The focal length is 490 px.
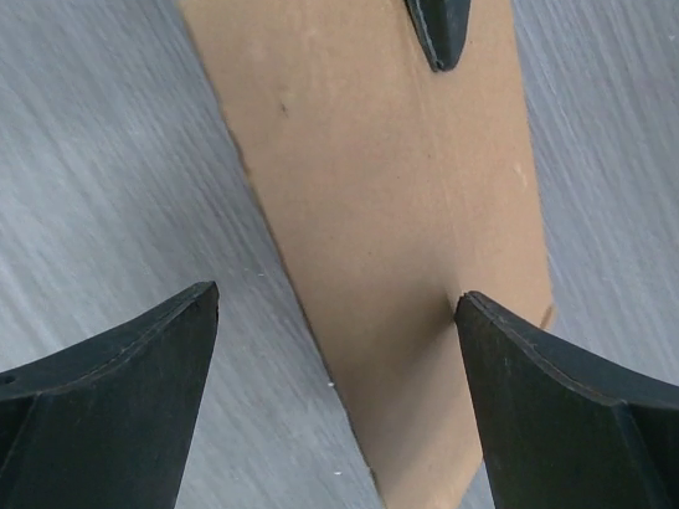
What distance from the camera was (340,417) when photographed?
0.861ft

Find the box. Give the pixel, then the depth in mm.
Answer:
(380, 190), 126 mm

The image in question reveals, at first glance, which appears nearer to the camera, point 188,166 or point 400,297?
point 400,297

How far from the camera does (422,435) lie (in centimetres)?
15.3

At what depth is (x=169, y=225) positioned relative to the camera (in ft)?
0.75

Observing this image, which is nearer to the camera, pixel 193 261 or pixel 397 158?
pixel 397 158

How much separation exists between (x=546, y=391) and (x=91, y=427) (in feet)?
0.25

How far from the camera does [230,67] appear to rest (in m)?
0.09

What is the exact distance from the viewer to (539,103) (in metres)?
0.28

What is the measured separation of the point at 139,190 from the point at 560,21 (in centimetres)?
25.8

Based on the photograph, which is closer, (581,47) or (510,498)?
(510,498)

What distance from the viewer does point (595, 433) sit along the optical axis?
0.07 metres

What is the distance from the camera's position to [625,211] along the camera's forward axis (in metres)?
0.31

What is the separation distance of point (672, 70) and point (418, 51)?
278 millimetres

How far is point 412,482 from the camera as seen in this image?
0.499ft

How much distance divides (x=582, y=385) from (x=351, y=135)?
73mm

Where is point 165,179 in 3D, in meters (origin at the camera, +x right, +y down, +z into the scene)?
(-0.082, -0.035, 0.228)

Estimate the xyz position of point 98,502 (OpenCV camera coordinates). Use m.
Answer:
(-0.040, 0.041, 0.082)
